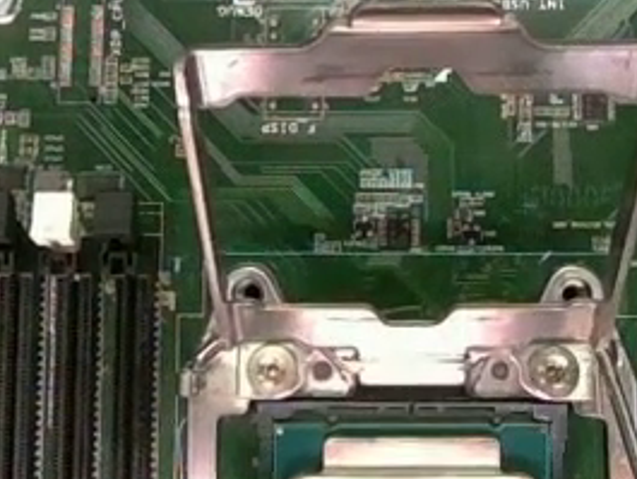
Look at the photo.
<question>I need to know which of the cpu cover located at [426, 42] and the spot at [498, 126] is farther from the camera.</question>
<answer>The spot at [498, 126].</answer>
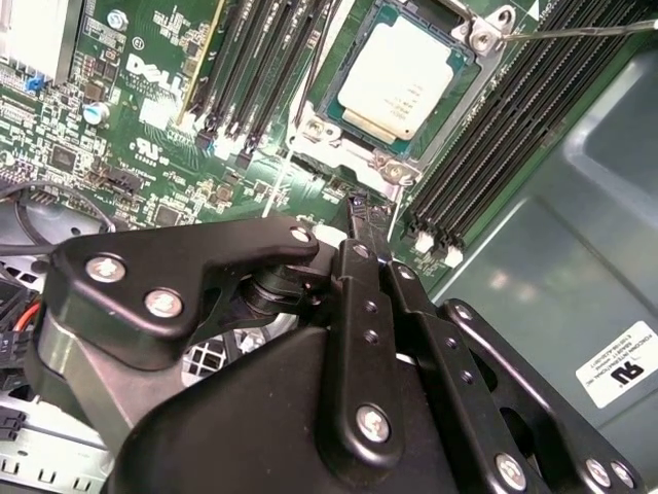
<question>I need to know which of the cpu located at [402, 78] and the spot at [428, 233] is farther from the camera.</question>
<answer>The spot at [428, 233].</answer>
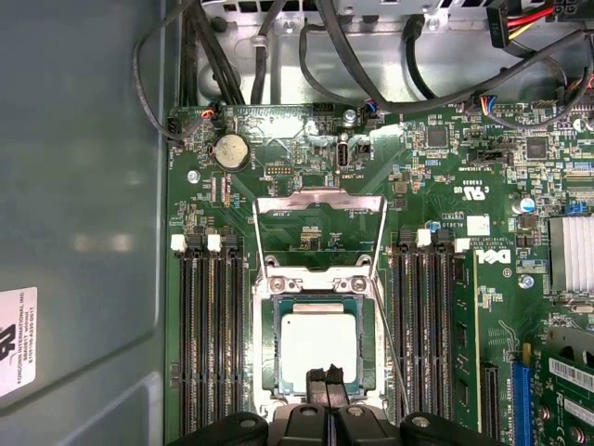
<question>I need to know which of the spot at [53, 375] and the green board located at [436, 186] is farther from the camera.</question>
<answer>The green board located at [436, 186].</answer>
